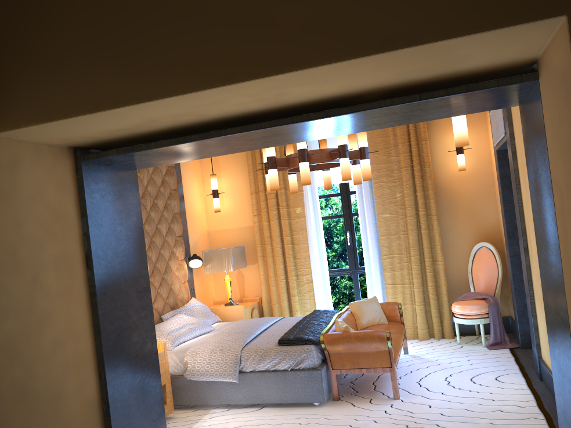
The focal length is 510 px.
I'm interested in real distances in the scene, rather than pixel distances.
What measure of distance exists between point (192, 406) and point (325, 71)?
3.83 meters

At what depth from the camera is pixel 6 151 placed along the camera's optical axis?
2.53m

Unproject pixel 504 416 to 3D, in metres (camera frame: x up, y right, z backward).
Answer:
(-1.50, 1.62, -3.77)

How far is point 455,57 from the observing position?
2.12m

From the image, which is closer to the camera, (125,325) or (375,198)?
(125,325)

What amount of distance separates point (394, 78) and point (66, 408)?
234 centimetres

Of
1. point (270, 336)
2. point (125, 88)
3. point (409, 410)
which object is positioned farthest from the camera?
point (270, 336)

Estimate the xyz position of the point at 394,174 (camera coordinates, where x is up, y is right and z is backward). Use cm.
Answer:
(50, 138, -652)

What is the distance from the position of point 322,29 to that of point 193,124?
1.01 meters

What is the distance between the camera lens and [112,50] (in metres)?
2.30

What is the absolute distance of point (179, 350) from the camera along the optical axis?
16.4ft

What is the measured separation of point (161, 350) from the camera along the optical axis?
15.1 feet

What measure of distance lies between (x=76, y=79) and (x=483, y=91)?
1874 mm

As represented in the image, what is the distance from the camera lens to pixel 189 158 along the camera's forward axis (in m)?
3.34

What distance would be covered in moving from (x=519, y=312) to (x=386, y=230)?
1.82 metres

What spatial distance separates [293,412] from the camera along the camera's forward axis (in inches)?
173

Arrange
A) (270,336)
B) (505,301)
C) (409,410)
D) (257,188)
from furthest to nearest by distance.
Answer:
(257,188) → (505,301) → (270,336) → (409,410)

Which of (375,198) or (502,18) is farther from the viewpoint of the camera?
(375,198)

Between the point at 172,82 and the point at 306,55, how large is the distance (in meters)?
0.59

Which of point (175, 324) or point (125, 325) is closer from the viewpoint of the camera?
point (125, 325)

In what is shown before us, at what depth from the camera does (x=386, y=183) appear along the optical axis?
21.4 feet

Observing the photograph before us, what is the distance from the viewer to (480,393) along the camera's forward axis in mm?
4304

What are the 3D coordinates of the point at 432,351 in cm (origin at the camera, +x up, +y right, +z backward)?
(-156, 167, -581)
